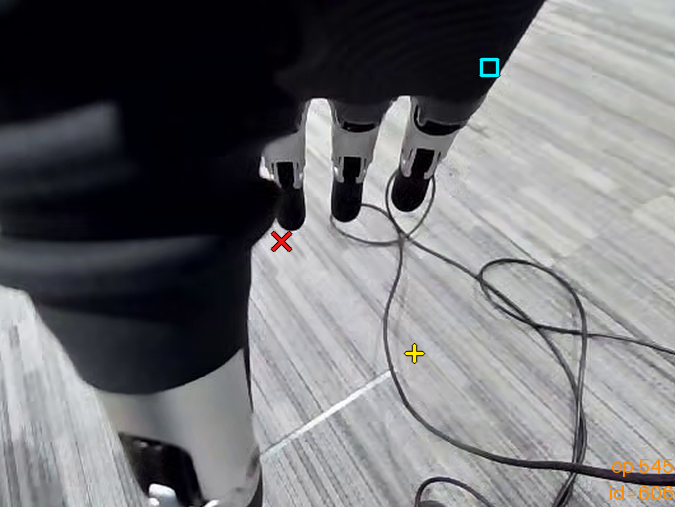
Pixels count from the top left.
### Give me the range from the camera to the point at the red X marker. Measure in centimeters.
79.8 centimeters.

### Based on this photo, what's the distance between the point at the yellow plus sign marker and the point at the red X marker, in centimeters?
35.4 centimeters.

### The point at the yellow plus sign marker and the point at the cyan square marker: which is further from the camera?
The point at the yellow plus sign marker.

